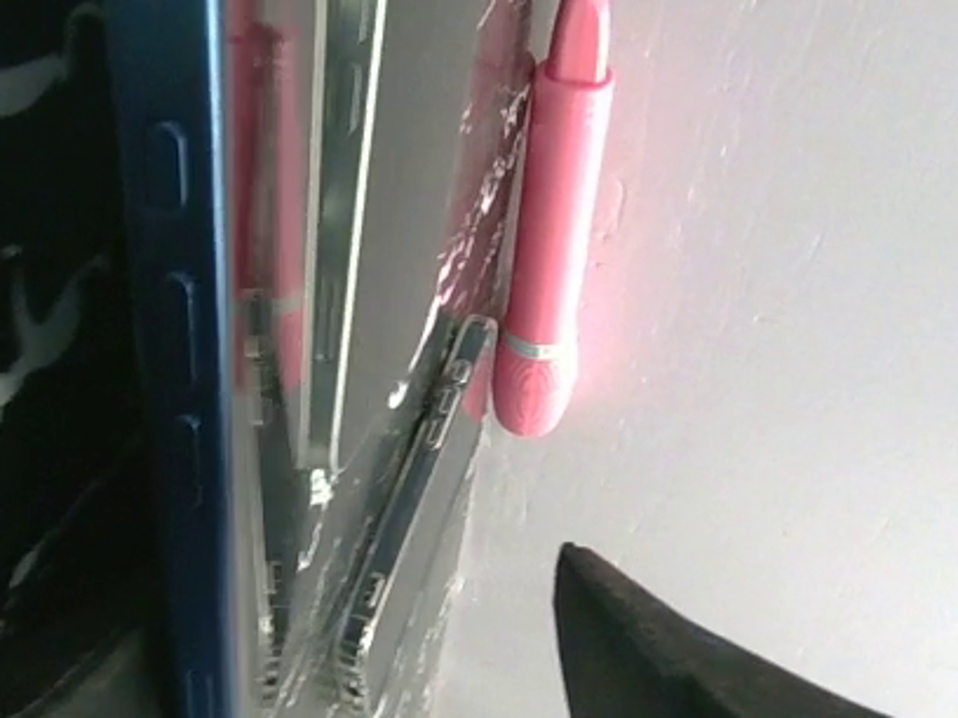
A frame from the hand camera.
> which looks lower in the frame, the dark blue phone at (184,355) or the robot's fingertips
The robot's fingertips.
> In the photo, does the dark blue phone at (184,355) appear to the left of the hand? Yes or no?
Yes.
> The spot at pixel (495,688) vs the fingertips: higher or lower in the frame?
Lower.
